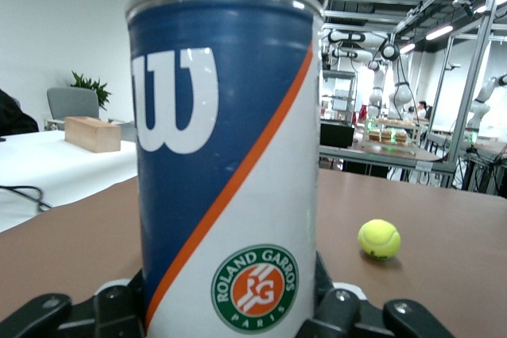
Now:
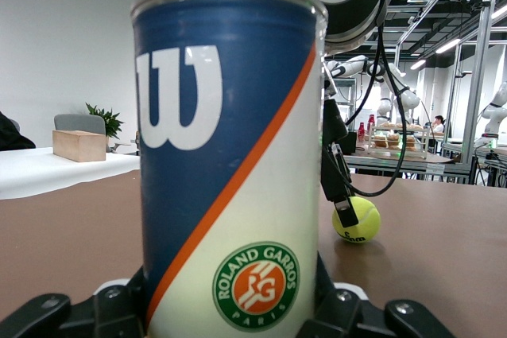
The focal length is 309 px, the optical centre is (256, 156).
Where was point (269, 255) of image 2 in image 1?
moved
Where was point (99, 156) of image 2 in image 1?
[115, 146]
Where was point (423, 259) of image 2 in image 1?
[434, 277]
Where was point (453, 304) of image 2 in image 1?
[464, 322]
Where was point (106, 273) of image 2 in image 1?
hidden
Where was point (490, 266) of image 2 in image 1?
[486, 284]
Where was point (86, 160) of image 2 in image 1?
[102, 150]
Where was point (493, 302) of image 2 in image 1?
[493, 320]
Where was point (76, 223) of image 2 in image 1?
[138, 235]
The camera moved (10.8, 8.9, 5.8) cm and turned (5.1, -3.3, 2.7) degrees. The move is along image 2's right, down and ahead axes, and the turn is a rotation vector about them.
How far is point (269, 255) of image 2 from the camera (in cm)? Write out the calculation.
In image 1: it moved, so can't triangulate
Estimated depth: about 9.4 cm
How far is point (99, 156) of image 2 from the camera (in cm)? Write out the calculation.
In image 1: (115, 146)
Lens distortion: small
Corrected for the turn = (115, 146) rotated by (-5.1, 3.3, -2.7) degrees = (136, 180)
Parallax in x = 136 - 99 = 37 px
Pixels from centre = 136 - 256 = -120 px
Depth = (focal length * move right - pixels from centre * move ahead) / parallax = (309 * 10.8 - (-120) * 5.8) / 37 = (3337.2 - (-696)) / 37 = 4033.2 / 37 = 109.0 cm
